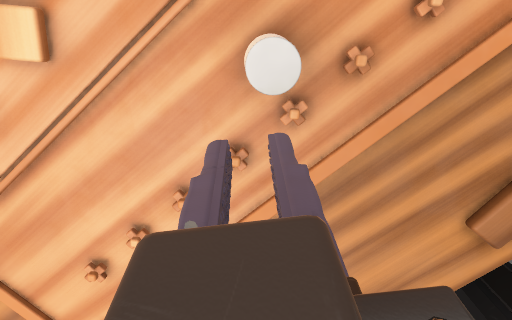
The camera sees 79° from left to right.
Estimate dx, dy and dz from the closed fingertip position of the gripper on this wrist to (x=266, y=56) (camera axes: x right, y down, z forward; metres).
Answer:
(0.010, -0.056, 0.014)

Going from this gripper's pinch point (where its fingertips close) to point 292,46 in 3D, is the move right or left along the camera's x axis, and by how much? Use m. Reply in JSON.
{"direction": "right", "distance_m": 0.025}

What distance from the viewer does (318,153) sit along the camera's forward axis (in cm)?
31.8

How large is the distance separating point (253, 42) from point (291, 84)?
0.259 feet

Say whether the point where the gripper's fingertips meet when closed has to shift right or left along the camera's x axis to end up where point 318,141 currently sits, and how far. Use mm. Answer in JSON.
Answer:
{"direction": "right", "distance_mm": 67}

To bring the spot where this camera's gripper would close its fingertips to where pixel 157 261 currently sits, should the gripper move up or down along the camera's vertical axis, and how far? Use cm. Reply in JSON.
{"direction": "down", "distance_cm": 2.0}

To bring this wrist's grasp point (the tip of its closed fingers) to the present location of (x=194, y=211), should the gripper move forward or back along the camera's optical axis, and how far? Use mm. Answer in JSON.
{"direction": "back", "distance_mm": 60}

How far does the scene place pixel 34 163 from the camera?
1.074 feet

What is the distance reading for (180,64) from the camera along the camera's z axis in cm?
29.0

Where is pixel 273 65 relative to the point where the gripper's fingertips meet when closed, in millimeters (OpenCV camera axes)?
(14, -51, 15)

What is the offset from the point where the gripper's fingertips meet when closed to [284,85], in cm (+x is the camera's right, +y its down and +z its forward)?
(2.1, -4.0, 1.9)

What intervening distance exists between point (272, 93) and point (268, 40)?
0.030 metres

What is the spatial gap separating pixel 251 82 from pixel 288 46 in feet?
0.098

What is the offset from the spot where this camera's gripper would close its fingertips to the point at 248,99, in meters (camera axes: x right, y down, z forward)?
(-0.004, -0.054, 0.132)

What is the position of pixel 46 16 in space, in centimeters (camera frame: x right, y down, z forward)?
(-18.6, -12.7, 27.4)

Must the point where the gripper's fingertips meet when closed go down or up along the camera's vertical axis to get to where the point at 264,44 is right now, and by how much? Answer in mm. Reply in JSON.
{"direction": "up", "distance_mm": 62}

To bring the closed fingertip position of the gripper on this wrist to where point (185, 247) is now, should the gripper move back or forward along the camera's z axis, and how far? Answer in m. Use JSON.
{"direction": "back", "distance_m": 0.122}

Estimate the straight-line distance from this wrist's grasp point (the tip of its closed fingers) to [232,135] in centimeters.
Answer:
14.7

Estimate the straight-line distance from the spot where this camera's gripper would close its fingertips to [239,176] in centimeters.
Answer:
16.2

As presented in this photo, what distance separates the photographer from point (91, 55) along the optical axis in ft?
0.933
